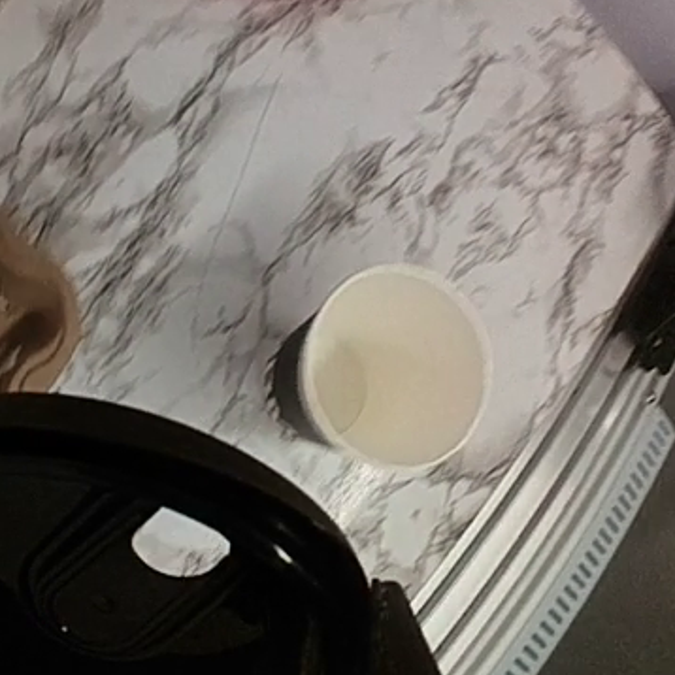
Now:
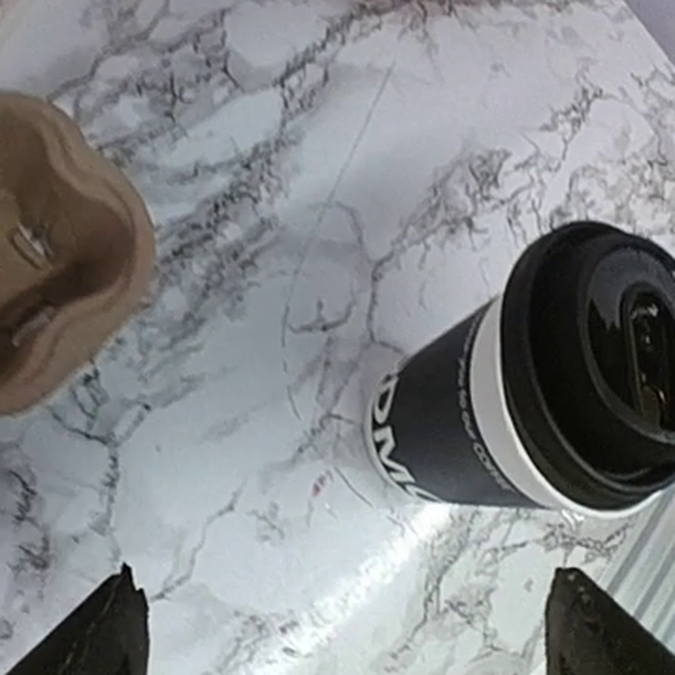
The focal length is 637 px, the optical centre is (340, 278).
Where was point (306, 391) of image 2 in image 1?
[215, 381]
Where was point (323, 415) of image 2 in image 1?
[231, 397]
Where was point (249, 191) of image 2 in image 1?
[157, 226]
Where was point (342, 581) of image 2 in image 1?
hidden
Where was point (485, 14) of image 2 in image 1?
[371, 2]
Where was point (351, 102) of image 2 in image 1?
[240, 125]
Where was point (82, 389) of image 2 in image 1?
hidden
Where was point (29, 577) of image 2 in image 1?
hidden
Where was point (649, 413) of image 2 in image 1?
moved
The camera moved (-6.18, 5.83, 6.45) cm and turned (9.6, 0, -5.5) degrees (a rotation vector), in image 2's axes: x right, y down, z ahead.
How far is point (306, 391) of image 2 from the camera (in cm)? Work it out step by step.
Same point in image 1: (215, 381)
Lens distortion: small
With the camera's turn undone = (215, 381) rotated by (-9.6, 0, 5.5) degrees = (195, 481)
Shift in x = 195 - 306 = -111 px
Pixels from centre = 195 - 340 = -145 px
Depth = (focal length × move right - pixels from centre × move ahead) / shift = (637 × (-6.18) - (-145) × 6.45) / (-111) = (-3936.66 - (-935.25)) / (-111) = -3001.41 / (-111) = 27.0 cm
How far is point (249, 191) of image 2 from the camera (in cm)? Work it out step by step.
Same point in image 1: (157, 226)
Lens distortion: small
With the camera's turn undone = (157, 226) rotated by (-9.6, 0, 5.5) degrees = (158, 316)
Shift in y = 316 - 191 = 125 px
Pixels from centre = 316 - 278 = 38 px
Depth = (focal length × move down - pixels from centre × move ahead) / shift = (637 × 5.83 - 38 × 6.45) / 125 = (3713.71 - 245.1) / 125 = 3468.61 / 125 = 27.7 cm
